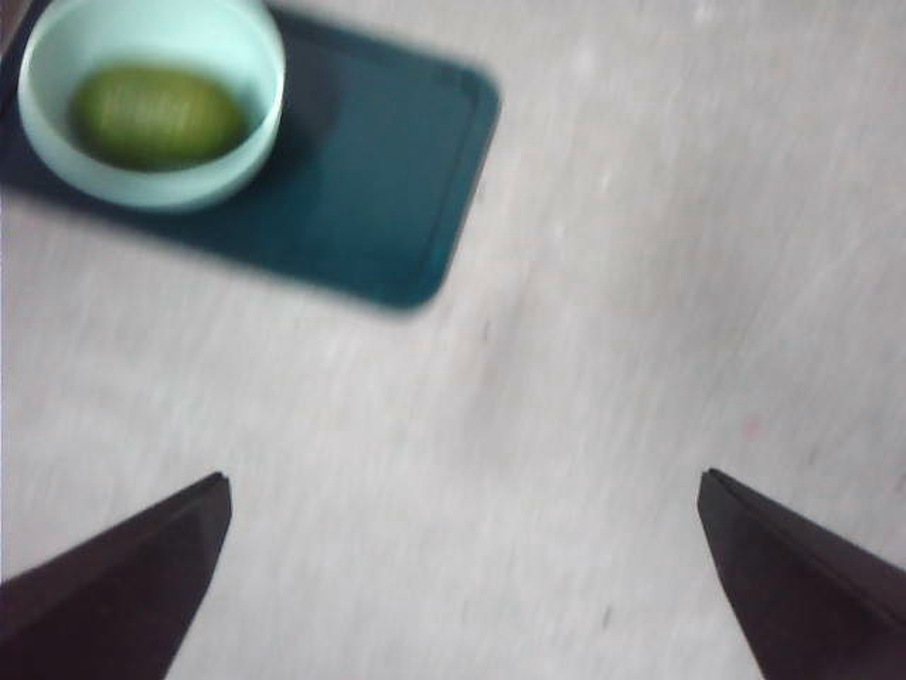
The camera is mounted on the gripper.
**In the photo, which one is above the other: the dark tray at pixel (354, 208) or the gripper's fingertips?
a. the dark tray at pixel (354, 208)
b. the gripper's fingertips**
a

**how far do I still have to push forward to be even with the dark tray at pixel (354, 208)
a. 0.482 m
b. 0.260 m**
b

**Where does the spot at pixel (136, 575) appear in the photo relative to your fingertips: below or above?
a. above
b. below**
b

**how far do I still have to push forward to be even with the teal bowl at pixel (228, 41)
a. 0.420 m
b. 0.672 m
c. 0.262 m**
c

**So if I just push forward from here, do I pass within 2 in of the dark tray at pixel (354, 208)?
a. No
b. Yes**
a

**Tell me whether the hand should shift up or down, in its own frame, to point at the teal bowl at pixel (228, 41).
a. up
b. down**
a

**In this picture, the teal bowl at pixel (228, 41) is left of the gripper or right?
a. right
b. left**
b

